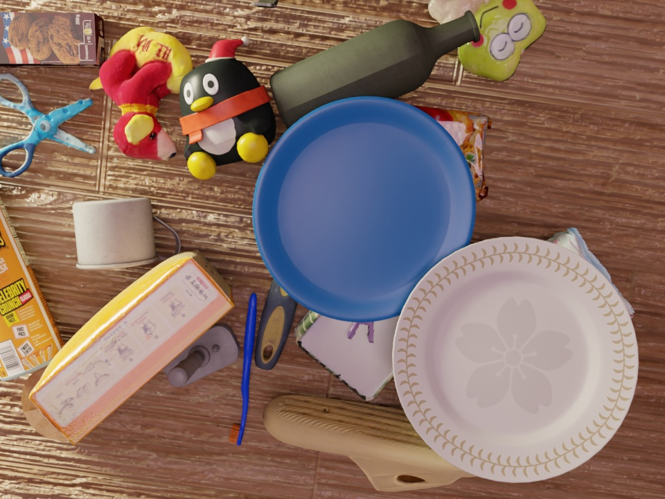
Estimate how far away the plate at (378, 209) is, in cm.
63.8
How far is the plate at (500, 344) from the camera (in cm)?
63.7
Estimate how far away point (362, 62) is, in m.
0.603
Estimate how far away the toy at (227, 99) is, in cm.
64.1
